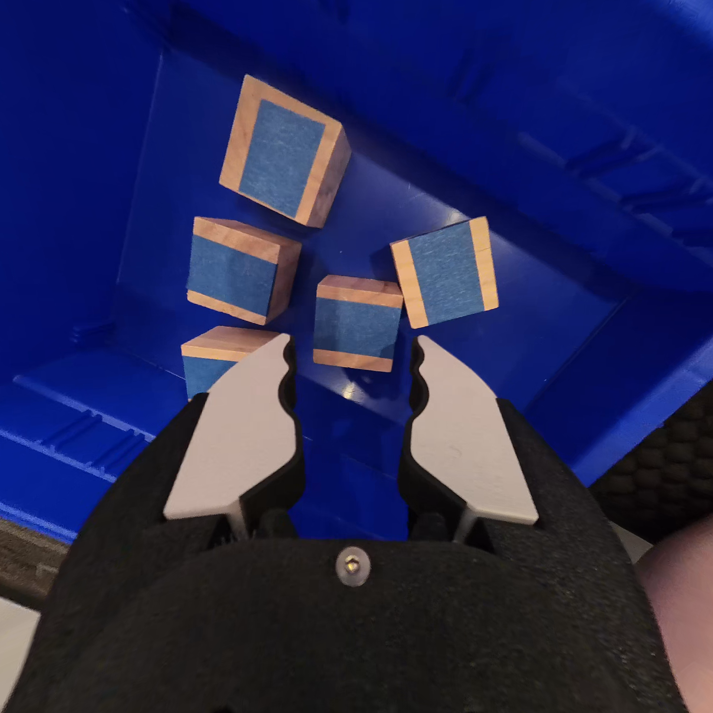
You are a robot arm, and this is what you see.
* **true distance point 640,222 to point 670,348:** 6.2 cm
* **lens-to-point 670,348 distance:** 13.4 cm
* **point 163,51 observed depth:** 13.9 cm
* **point 1,581 camera distance:** 166.4 cm
* **distance from camera to point 49,91:** 11.1 cm
* **point 159,88 range from camera:** 14.5 cm
* **point 640,222 depth estimate:** 11.0 cm
